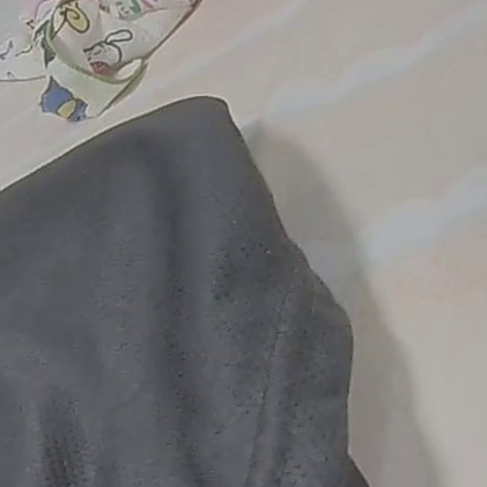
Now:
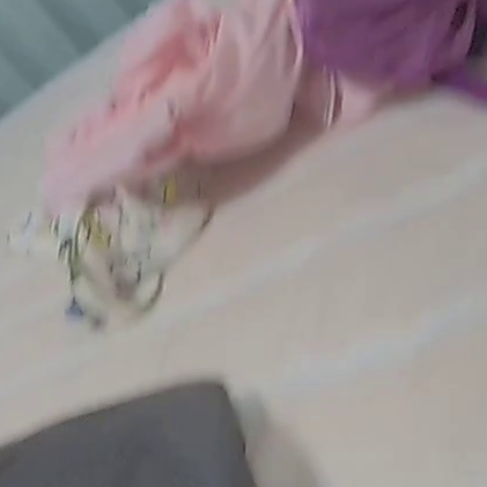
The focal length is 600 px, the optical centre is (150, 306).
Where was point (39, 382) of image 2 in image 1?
[20, 177]
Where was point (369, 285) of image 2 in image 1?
[371, 17]
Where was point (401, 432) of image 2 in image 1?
[412, 127]
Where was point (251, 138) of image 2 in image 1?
out of view
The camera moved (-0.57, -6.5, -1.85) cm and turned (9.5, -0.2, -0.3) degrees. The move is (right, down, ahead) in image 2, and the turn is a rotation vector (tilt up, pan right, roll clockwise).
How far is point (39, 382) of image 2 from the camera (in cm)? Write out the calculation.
Same point in image 1: (20, 177)
Lens distortion: small
Corrected for the turn = (20, 177) rotated by (-9.5, 0.2, 0.3) degrees = (25, 278)
Shift in y = 278 − 382 = -104 px
Pixels from centre = 278 − 306 = -28 px
Depth = (focal length × move down − pixels from centre × move ahead) ÷ shift = (600 × (-6.5) − (-28) × (-1.85)) ÷ (-104) = (-3900 − 51.8) ÷ (-104) = -3951.8 ÷ (-104) = 38.0 cm
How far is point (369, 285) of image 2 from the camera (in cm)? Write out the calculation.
Same point in image 1: (371, 17)
Lens distortion: too large to triangulate
Depth by eye ≈ 24.2 cm
